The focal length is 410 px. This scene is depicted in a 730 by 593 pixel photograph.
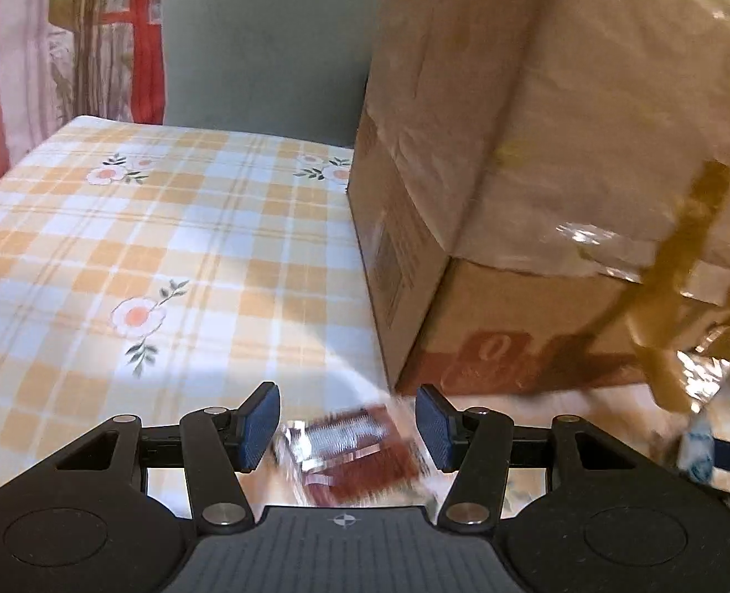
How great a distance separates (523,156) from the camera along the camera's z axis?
11.4cm

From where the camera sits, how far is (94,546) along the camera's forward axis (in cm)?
4.3

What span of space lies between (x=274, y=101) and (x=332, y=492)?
1258 mm

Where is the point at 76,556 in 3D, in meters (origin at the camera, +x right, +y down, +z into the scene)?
(-0.041, 0.038, 0.040)

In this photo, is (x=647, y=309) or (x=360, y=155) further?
(x=360, y=155)

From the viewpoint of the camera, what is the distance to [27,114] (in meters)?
0.31

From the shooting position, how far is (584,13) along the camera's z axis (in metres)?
0.08

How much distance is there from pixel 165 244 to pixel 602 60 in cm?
25.2

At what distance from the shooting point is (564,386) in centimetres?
21.5

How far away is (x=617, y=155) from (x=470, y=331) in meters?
0.09

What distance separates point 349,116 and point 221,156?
4.150 feet

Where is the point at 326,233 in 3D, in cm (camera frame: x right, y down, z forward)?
(-2.7, -4.4, 28.7)

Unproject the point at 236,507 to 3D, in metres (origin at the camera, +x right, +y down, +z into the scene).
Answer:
(-0.021, 0.035, 0.060)

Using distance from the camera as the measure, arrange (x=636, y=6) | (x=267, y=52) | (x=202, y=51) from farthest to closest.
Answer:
1. (x=267, y=52)
2. (x=202, y=51)
3. (x=636, y=6)

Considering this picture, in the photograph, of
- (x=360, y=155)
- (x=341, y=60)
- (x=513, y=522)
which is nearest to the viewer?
(x=513, y=522)

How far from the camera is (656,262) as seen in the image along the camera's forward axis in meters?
0.15

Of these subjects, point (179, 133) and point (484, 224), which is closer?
point (484, 224)

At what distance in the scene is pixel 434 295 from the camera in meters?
0.15

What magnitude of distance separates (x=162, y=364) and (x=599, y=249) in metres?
0.20

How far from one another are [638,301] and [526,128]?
11.3 centimetres

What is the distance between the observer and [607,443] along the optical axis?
3.11 inches

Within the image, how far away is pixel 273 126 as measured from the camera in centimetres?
123.3

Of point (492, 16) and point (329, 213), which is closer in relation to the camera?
point (492, 16)
